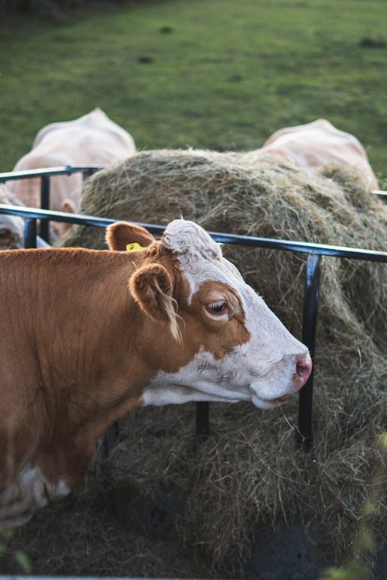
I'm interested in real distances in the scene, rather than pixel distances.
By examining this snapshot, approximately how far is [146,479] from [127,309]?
1308mm

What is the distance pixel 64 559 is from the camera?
388 cm

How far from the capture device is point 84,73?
1862 centimetres

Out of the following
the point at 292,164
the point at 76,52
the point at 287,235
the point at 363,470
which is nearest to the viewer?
the point at 363,470

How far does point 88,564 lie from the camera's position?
381 cm

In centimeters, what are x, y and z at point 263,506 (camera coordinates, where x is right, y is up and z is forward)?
(30, -93, 366)

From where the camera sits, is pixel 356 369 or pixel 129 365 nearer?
pixel 129 365

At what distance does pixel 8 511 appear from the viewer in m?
3.27

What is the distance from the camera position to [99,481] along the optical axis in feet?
13.6

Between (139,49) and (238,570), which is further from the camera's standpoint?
(139,49)

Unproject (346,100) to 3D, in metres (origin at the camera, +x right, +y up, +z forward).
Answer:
(2.89, 3.59, 16.45)

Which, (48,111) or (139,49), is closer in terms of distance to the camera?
(48,111)

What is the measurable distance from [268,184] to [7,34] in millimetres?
17910

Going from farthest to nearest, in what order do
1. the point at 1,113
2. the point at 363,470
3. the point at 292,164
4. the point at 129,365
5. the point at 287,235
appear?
the point at 1,113, the point at 292,164, the point at 287,235, the point at 363,470, the point at 129,365

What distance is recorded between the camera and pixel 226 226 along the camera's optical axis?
463 centimetres

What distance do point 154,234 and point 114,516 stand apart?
1426mm

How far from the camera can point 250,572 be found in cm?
362

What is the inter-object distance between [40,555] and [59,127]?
24.0ft

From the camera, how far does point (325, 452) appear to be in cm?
383

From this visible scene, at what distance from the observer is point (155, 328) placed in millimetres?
3023

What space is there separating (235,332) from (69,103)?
13943 millimetres

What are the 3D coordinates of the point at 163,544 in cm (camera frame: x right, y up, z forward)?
(-14, -116, 390)

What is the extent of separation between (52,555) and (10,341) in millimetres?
1310
